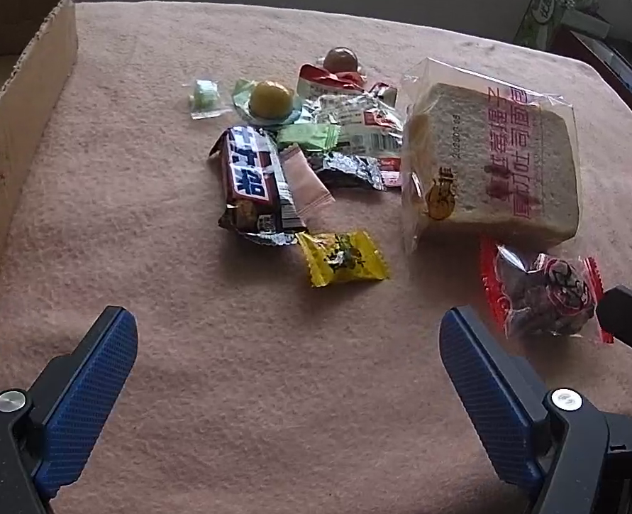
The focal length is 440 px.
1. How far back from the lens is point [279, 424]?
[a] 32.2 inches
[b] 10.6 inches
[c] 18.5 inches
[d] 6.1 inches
d
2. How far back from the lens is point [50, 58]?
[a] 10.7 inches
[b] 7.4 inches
b
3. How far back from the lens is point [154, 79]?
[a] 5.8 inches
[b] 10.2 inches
b
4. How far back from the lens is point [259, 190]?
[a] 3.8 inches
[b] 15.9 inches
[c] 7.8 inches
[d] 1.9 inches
c
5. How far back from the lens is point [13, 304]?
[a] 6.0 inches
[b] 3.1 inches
a
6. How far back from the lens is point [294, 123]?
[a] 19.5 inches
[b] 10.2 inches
b
